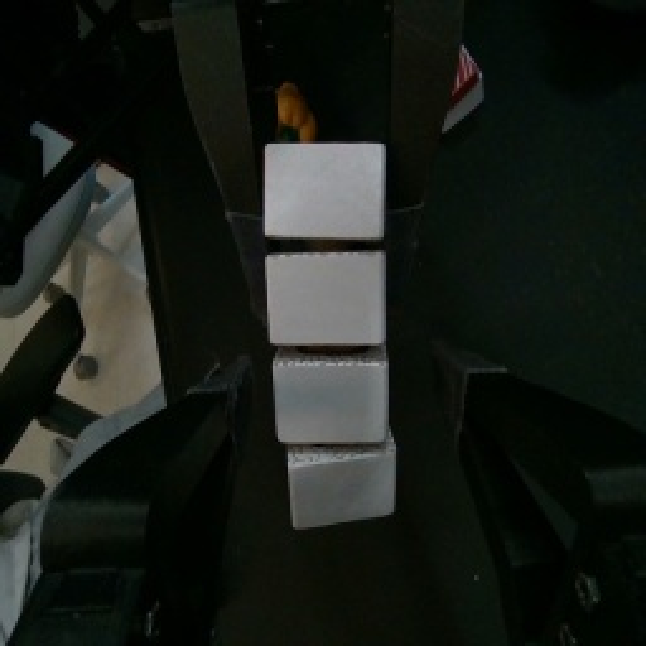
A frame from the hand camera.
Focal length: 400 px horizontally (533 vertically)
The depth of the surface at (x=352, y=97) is 371 mm.
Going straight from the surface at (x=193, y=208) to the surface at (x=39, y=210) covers 275 mm.
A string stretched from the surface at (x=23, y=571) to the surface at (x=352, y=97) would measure 522 mm.
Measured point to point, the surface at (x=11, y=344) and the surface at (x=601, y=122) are 2085 mm apart.
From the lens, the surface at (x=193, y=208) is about 425 mm away.
